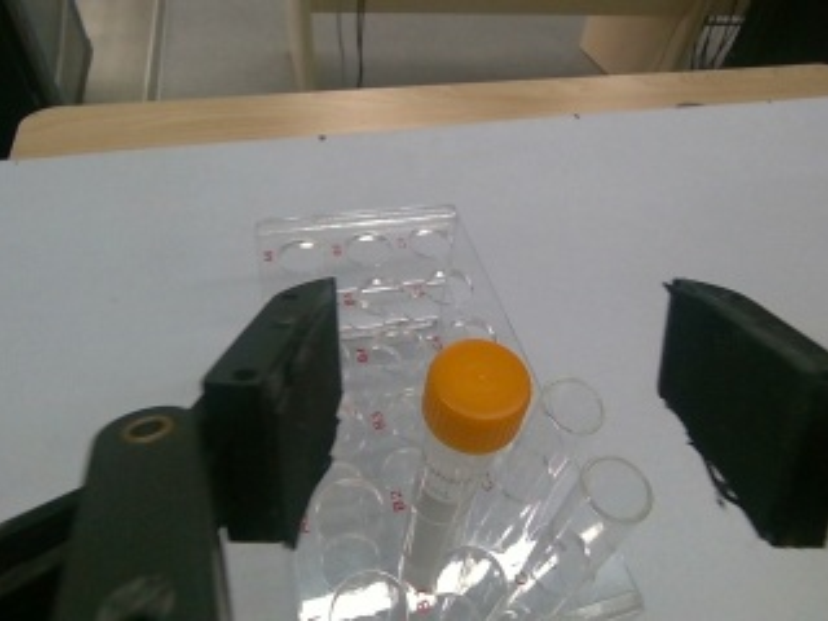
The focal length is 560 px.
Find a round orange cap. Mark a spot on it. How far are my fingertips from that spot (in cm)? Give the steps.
Where the fingertips would meet: at (494, 320), depth ≈ 11.2 cm
Round orange cap: at (477, 394), depth ≈ 10.7 cm
Forward = object depth − fingertip depth = 10.7 − 11.2 = -0.5 cm
Right of the fingertips ≈ -0.4 cm
Down from the fingertips ≈ 1.4 cm
Distance = √(forward² + right² + down²) = √((-0.5)² + (-0.4)² + 1.4²) = 1.5 cm
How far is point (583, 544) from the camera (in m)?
0.14
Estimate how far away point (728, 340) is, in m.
0.08
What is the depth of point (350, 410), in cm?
16.3
